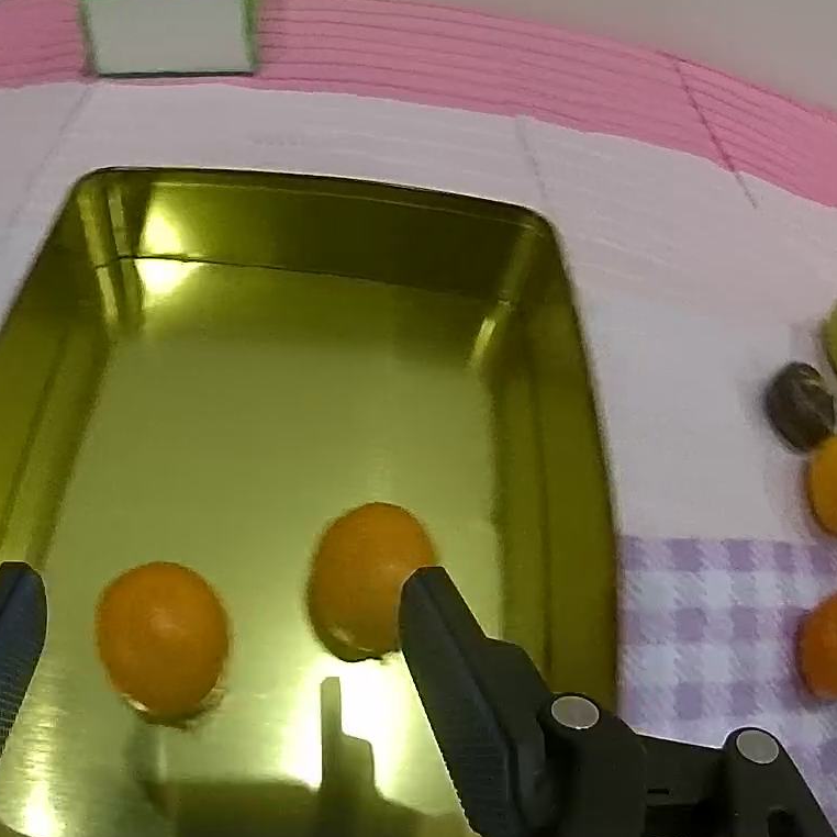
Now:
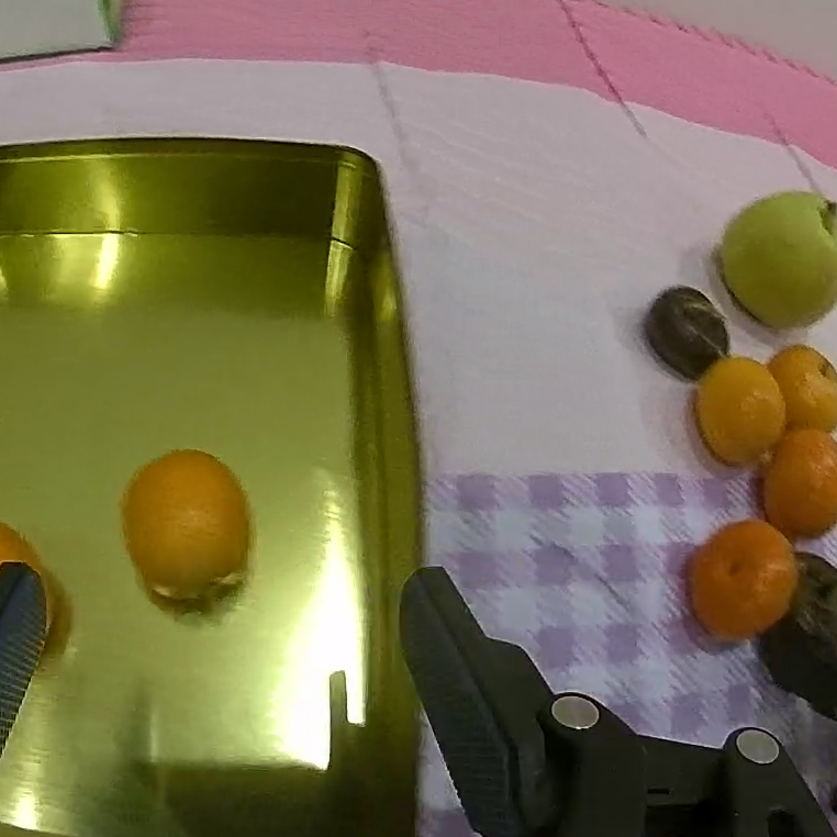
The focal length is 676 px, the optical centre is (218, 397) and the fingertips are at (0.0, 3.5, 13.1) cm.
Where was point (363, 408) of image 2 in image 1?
[510, 464]
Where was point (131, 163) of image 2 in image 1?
[295, 199]
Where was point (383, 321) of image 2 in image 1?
[549, 381]
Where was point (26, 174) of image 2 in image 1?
[186, 199]
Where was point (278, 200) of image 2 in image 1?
[440, 251]
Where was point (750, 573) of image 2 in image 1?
out of view
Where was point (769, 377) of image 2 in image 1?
out of view
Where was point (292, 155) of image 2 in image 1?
[462, 208]
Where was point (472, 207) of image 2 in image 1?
[611, 269]
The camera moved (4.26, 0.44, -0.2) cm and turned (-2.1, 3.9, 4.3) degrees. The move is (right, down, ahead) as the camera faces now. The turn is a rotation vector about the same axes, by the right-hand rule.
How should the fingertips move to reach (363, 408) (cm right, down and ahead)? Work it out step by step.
In image 1: (510, 464)
Lens distortion: too large to triangulate
Estimated depth ≈ 22.2 cm
Right of the camera = (x − centre x) × depth / focal length = (363 − 218) × 22.2 / 676 = 4.8 cm
Down from the camera = (y − centre y) × depth / focal length = (408 − 397) × 22.2 / 676 = 0.4 cm
From the fingertips = (right, down, depth) − fingertips = (4.8, 0.4, 22.2) − (0.0, 3.5, 13.1) = (4.8, -3.1, 9.1) cm
Would closing now pinch that exact spot? no
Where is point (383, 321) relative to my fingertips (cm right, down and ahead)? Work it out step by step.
In image 1: (549, 381)
Lens distortion: too large to triangulate
Estimated depth ≈ 20.9 cm
Right of the camera = (x − centre x) × depth / focal length = (383 − 218) × 20.9 / 676 = 5.1 cm
Down from the camera = (y − centre y) × depth / focal length = (321 − 397) × 20.9 / 676 = -2.3 cm
From the fingertips = (right, down, depth) − fingertips = (5.1, -2.3, 20.9) − (0.0, 3.5, 13.1) = (5.1, -5.8, 7.8) cm
Would closing now pinch that exact spot? no
